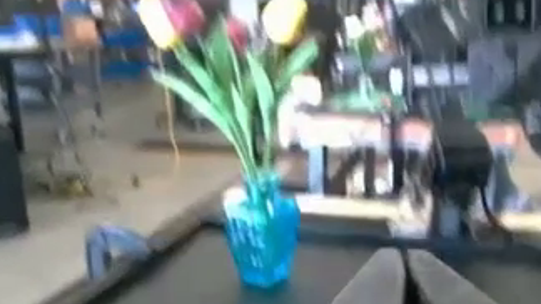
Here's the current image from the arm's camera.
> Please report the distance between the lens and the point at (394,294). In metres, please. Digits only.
0.08
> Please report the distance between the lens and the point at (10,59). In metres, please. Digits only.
4.49
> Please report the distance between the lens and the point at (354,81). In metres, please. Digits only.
2.25
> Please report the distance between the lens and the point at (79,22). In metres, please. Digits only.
5.44
